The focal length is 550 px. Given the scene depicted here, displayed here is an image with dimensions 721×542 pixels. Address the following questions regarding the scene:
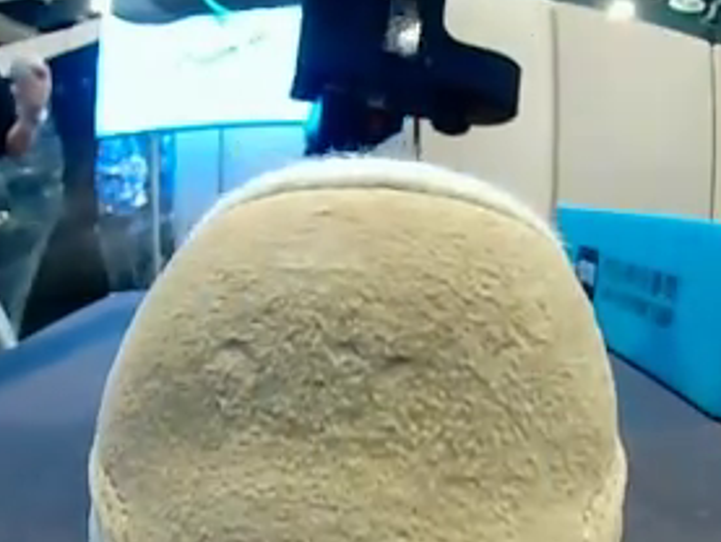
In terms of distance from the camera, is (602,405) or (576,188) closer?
(602,405)

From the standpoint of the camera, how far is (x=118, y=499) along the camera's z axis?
5.9 cm

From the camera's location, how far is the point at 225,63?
1.755m

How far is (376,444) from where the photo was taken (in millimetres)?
58

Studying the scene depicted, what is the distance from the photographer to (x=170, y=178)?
2.195 meters

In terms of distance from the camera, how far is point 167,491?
0.058 meters

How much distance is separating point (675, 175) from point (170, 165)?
2169 millimetres

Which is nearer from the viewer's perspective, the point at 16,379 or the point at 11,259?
the point at 16,379

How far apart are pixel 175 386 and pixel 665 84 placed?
105.05 inches

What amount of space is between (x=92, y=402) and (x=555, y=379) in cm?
36.8

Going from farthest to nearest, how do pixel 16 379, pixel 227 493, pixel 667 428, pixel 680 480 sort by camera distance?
pixel 16 379 > pixel 667 428 > pixel 680 480 > pixel 227 493

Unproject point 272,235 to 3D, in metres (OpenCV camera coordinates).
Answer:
(-0.010, -0.004, 0.065)

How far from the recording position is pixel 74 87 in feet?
6.799

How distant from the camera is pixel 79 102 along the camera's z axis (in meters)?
2.075

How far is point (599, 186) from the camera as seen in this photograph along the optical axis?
7.199 ft

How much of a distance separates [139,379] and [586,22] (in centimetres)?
257.8

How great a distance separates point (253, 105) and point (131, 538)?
185.7 cm

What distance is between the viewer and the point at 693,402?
0.359 meters

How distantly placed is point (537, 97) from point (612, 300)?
184.0cm

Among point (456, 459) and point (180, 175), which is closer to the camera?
point (456, 459)

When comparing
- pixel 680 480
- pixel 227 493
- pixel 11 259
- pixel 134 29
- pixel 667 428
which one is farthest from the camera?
pixel 11 259

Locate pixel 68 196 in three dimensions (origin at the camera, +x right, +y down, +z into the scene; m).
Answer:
(-1.223, -0.388, 2.115)

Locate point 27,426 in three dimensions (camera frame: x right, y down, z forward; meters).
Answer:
(-0.224, 0.089, 0.307)
